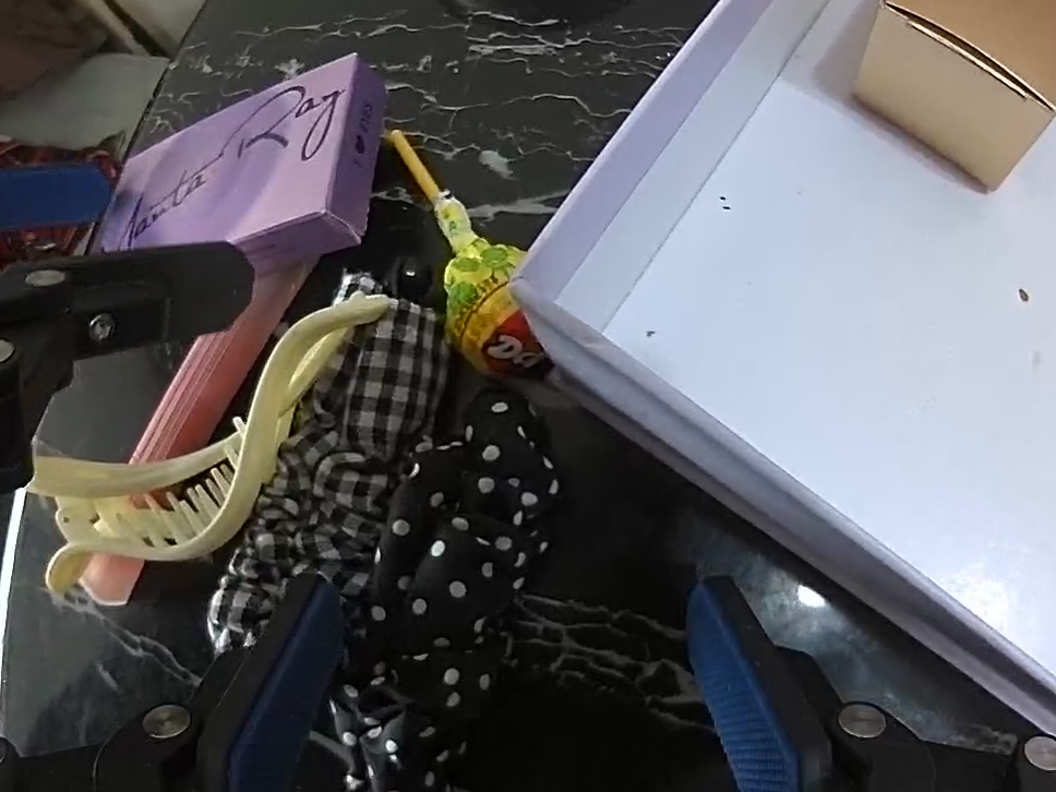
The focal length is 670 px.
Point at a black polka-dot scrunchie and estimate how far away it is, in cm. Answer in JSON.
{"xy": [464, 536], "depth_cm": 12.0}
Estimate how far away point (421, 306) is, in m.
0.14
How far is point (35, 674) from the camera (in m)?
0.16
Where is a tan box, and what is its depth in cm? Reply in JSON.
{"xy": [973, 43], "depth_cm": 9.9}
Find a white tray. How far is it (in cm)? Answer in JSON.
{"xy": [979, 403], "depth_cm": 12.3}
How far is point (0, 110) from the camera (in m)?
0.52
